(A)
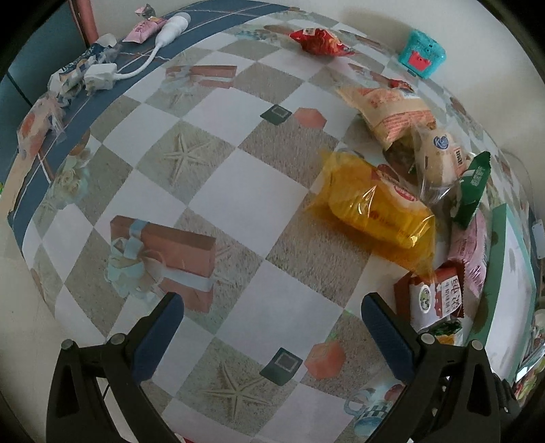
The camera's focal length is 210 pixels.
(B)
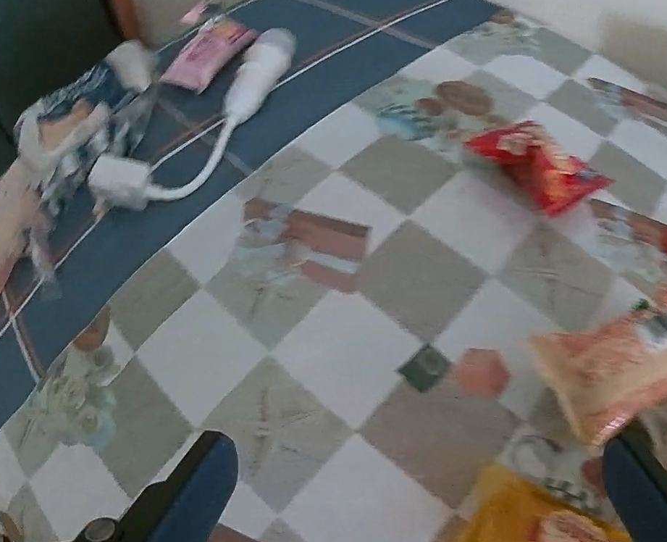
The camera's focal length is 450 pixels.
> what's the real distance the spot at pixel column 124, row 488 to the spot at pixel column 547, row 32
0.559 meters
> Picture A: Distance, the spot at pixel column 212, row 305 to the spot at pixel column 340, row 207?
0.103 meters
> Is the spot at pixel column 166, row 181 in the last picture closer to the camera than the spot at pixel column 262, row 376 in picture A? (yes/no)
no
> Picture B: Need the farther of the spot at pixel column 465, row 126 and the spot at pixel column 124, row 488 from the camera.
the spot at pixel column 465, row 126
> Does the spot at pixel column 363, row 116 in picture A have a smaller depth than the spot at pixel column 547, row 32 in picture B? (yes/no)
yes
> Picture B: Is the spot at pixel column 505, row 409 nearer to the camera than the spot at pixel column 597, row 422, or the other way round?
the spot at pixel column 597, row 422
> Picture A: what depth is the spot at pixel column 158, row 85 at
0.169 meters
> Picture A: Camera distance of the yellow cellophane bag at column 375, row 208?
0.115 meters
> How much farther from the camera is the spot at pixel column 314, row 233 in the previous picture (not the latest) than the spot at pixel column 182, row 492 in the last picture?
0.066 meters
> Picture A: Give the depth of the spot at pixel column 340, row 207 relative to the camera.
0.124 meters
